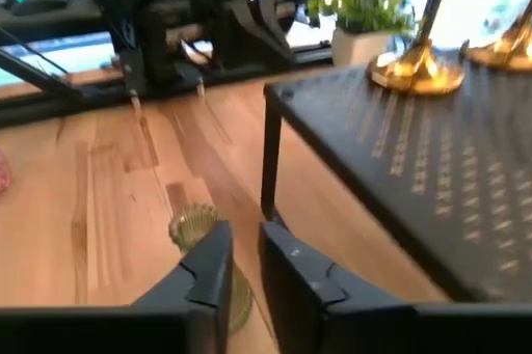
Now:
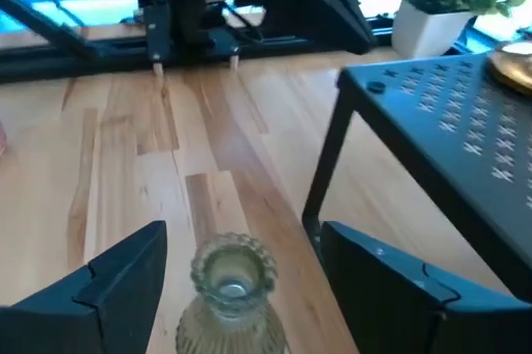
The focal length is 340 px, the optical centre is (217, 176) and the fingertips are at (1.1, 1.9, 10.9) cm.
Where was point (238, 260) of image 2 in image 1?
[201, 226]
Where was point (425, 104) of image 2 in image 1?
[323, 104]
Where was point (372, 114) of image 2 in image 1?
[289, 116]
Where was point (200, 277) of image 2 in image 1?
[179, 241]
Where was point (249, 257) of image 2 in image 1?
[211, 219]
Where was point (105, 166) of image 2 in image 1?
[98, 184]
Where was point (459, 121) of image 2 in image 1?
[343, 113]
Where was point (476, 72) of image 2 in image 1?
[358, 78]
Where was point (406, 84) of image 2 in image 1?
[311, 92]
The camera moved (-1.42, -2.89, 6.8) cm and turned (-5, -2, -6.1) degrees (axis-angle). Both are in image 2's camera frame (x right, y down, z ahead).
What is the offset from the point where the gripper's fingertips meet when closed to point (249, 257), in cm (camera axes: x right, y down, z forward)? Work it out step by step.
Same point in image 1: (211, 219)
Lens distortion: small
With the camera's turn undone = (211, 219) rotated by (5, 2, 6.1) degrees = (220, 189)
Parallax in y = 189 - 257 = -68 px
Pixels from centre = 189 - 176 = 13 px
Depth = (focal length * move down - pixels from centre * move ahead) / parallax = (340 * (-2.89) - 13 * 6.8) / (-68) = (-982.6 - 88.4) / (-68) = -1071 / (-68) = 15.8 cm
Right of the camera = (x - centre x) * depth / focal length = (249 - 217) * 15.8 / 340 = 1.5 cm
Down from the camera = (y - centre y) * depth / focal length = (257 - 176) * 15.8 / 340 = 3.8 cm
From the fingertips = (right, down, depth) - fingertips = (1.5, 3.8, 15.8) - (1.1, 1.9, 10.9) = (0.4, 1.9, 4.9) cm
Between the fingers? no
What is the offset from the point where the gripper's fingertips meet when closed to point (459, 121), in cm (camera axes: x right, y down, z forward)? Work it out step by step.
Same point in image 1: (343, 113)
Lens distortion: small
With the camera's turn undone = (343, 113) rotated by (5, 2, 6.1) degrees = (367, 96)
Parallax in x = 367 - 459 = -92 px
Pixels from centre = 367 - 217 = 150 px
Depth = (focal length * move right - pixels from centre * move ahead) / parallax = (340 * (-1.42) - 150 * 6.8) / (-92) = (-482.8 - 1020) / (-92) = -1502.8 / (-92) = 16.3 cm
Right of the camera: about 11.8 cm
Down from the camera: about -2.7 cm
From the fingertips = (right, down, depth) - fingertips = (11.8, -2.7, 16.3) - (1.1, 1.9, 10.9) = (10.7, -4.6, 5.4) cm
Between the fingers? no
